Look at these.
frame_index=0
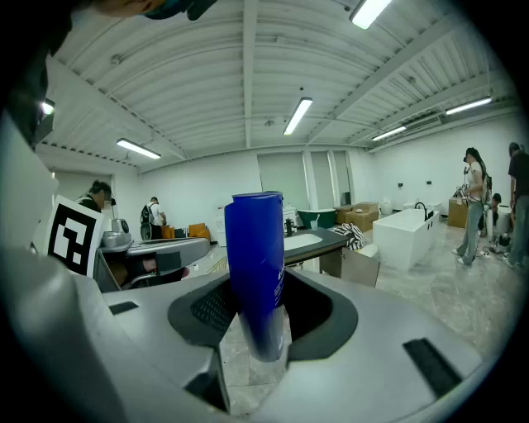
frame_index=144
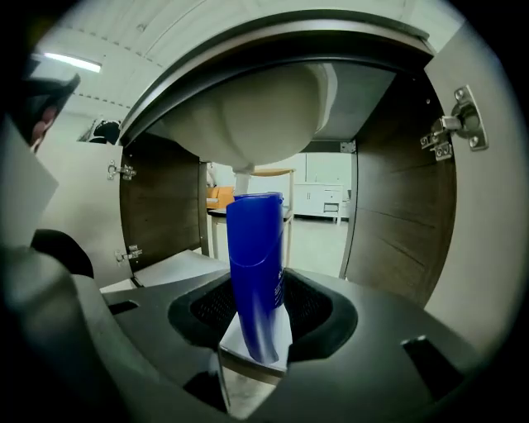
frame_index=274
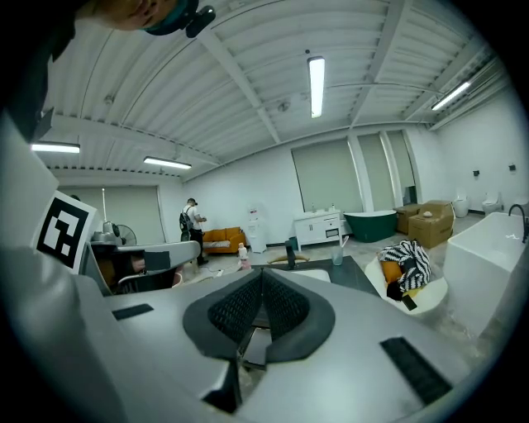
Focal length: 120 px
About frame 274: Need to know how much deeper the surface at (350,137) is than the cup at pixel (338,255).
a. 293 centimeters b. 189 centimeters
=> b
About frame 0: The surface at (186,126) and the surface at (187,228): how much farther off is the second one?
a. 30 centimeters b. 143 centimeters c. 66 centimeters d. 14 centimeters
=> b
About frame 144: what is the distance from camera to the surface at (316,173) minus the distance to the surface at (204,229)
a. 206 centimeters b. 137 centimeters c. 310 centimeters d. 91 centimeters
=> a
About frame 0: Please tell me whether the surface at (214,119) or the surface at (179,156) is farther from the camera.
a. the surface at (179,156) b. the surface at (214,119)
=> a
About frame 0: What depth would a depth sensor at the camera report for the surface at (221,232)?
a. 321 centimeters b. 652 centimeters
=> a
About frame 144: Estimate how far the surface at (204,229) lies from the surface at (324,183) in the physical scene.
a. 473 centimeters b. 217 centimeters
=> b
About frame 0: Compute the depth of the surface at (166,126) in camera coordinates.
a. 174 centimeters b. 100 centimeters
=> a
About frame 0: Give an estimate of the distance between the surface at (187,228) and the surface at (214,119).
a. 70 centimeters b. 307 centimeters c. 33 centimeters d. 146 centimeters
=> b
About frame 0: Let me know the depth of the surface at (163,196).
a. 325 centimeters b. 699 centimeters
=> a
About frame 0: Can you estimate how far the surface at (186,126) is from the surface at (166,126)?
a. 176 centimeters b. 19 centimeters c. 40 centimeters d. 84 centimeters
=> c
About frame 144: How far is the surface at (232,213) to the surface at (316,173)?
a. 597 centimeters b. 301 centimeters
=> b
